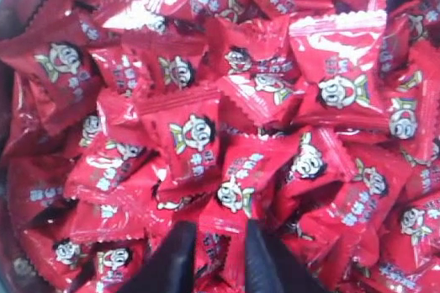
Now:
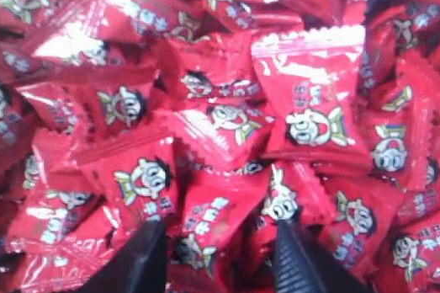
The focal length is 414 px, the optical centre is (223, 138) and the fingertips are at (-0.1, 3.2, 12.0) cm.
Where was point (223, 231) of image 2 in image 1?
[260, 177]
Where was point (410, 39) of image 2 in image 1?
[421, 32]
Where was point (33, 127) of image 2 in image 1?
[98, 87]
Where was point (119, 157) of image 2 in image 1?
[174, 111]
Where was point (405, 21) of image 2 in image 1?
[418, 16]
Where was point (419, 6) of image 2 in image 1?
[430, 3]
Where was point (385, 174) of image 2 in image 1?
[398, 144]
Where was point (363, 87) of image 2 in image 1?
[380, 70]
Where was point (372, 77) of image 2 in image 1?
[389, 61]
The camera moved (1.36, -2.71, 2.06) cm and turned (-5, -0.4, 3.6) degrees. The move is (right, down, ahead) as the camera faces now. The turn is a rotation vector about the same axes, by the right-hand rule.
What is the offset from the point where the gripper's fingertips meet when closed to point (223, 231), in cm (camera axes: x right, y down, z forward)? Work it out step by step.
Match in image 1: (260, 177)
Lens distortion: small
Without the rotation = (260, 177) rotated by (5, 0.4, -3.6) degrees = (264, 138)
Parallax in y = 138 - 231 = -93 px
Pixels from centre = 138 - 138 = 0 px
Depth = (focal length × move down - pixels from centre × move ahead) / parallax = (414 × (-2.71) - 0 × 2.06) / (-93) = (-1121.94 - 0) / (-93) = -1121.94 / (-93) = 12.1 cm
Right of the camera = (x - centre x) × depth / focal length = (223 - 223) × 12.1 / 414 = 0.0 cm
Down from the camera = (y - centre y) × depth / focal length = (231 - 138) × 12.1 / 414 = 2.7 cm
From the fingertips = (right, down, depth) - fingertips = (0.0, 2.7, 12.1) - (-0.1, 3.2, 12.0) = (0.1, -0.5, 0.1) cm
Between the fingers? yes
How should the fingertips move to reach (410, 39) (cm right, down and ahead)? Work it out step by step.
Match in image 1: (421, 32)
Lens distortion: small
Without the rotation = (421, 32) rotated by (5, 0.4, -3.6) degrees = (422, -21)
Parallax in y = -21 - 39 = -60 px
Pixels from centre = -21 - 138 = -159 px
Depth = (focal length × move down - pixels from centre × move ahead) / parallax = (414 × (-2.71) - (-159) × 2.06) / (-60) = (-1121.94 - (-327.54)) / (-60) = -794.4 / (-60) = 13.2 cm
Right of the camera = (x - centre x) × depth / focal length = (410 - 223) × 13.2 / 414 = 6.0 cm
Down from the camera = (y - centre y) × depth / focal length = (39 - 138) × 13.2 / 414 = -3.2 cm
From the fingertips = (right, down, depth) - fingertips = (6.0, -3.2, 13.2) - (-0.1, 3.2, 12.0) = (6.1, -6.4, 1.2) cm
Between the fingers? no
